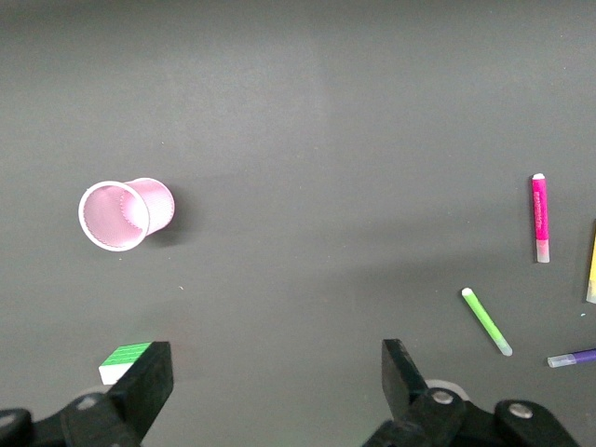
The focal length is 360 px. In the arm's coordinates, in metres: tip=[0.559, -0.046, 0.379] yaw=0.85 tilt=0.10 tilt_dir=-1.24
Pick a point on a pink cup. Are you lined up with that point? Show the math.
Pink cup: at (118, 213)
Where the gripper would land: (307, 223)
Error right in the picture ≈ -0.259 m
Error up in the picture ≈ 0.025 m
Picture right, in the arm's axes = (cos(yaw), sin(yaw)) = (cos(0.85), sin(0.85)) = (0.660, 0.751)
Picture up, in the arm's axes = (-sin(yaw), cos(yaw)) = (-0.751, 0.660)
Move = error right × picture right + error up × picture up = -0.259 × (0.660, 0.751) + 0.025 × (-0.751, 0.660) = (-0.190, -0.178) m
Target = tip + move = (0.559, -0.046) + (-0.190, -0.178) = (0.369, -0.224) m
Distance to move = √((-0.190)² + (-0.178)²) = 0.260 m
Lined up (within 0.02 m)? 0.260 ≥ 0.02, so no
